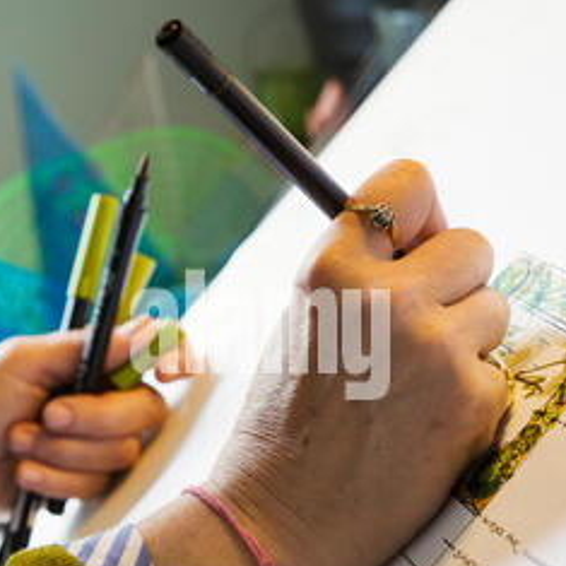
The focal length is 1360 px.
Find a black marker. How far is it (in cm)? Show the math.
Pixel: (251, 116)
Edge pixels: (162, 27), (343, 210)
Size in the image = √((343 - 162)² + (210 - 27)²) = 257 px
Actual size ≈ 8.7 cm
Depth = focal length · actual size / size in the image = 1360 · 8.7 / 257 = 46.0 cm
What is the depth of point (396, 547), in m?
0.443
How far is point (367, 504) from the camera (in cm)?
43.9
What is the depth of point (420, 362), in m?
0.435
